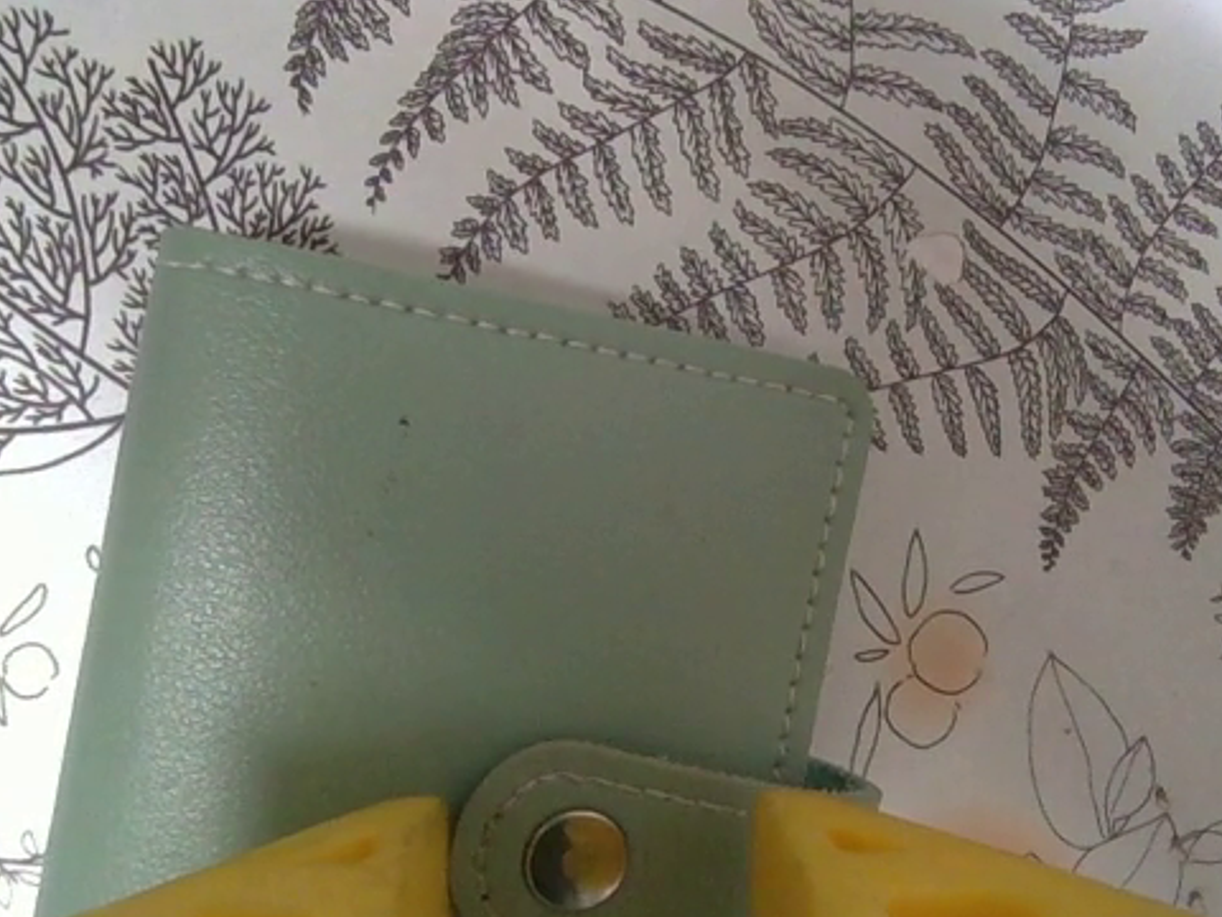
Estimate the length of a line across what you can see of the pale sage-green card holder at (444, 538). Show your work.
Physical size ≈ 7.1 cm
Opposite edges: (95, 605), (807, 745)
Size in the image = √((807 − 95)² + (745 − 605)²) = 726 px
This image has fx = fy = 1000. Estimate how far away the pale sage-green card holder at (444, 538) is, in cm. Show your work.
Distance from the camera = focal length × physical size ÷ size in the image = 1000 × 7.1 ÷ 726 = 9.8 cm
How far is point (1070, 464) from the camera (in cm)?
12.4
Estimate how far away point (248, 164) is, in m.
0.108
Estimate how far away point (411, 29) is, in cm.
11.0
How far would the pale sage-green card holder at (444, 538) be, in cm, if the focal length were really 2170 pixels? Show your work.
Distance from the camera = focal length × physical size ÷ size in the image = 2170 × 7.1 ÷ 726 = 21.2 cm
